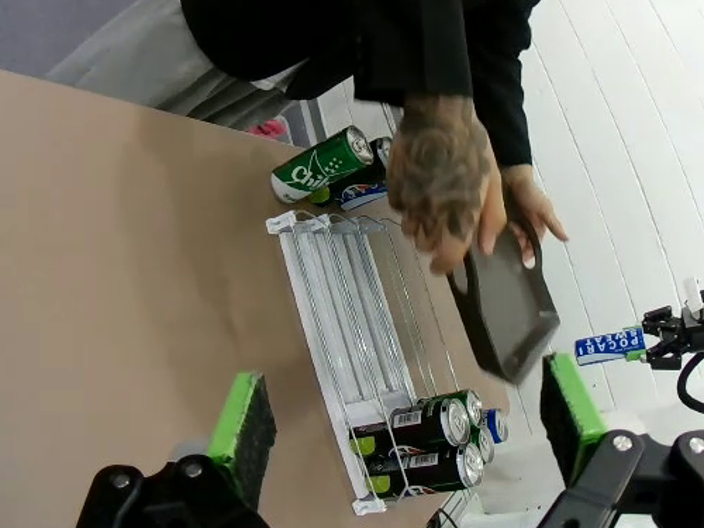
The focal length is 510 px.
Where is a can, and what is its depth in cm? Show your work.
Pixel: (345, 152)
Edges: (310, 147), (330, 183)
Apparent span = √((330 - 310)² + (183 - 147)²) = 41 px
Real span ≈ 4.9 cm
Distance = focal length × real span / apparent span = 510 × 4.9 / 41 = 61.0 cm
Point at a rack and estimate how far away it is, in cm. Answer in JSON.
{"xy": [373, 358], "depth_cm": 69.1}
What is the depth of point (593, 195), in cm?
202.8
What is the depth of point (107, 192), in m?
0.395
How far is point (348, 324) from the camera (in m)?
0.669
